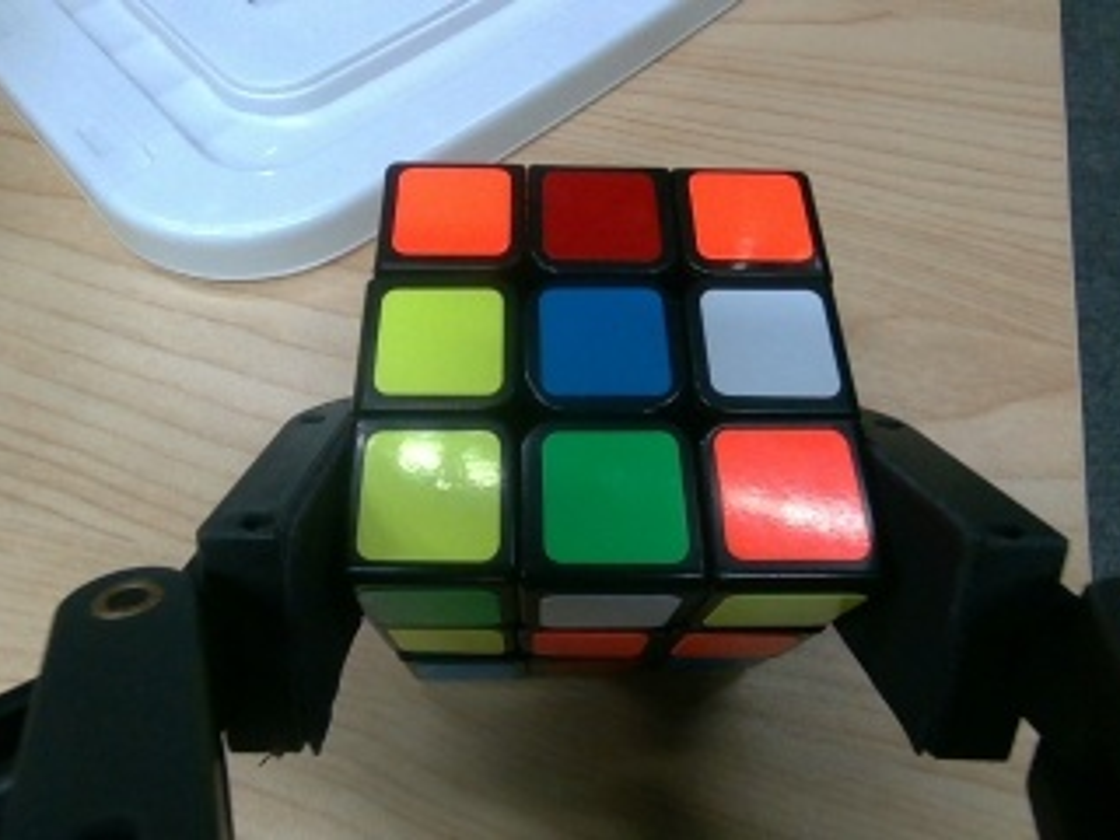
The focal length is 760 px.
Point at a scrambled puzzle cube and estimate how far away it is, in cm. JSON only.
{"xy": [610, 498], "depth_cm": 7.2}
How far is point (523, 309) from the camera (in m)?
0.080
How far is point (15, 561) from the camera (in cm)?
13.6
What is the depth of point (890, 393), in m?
0.147
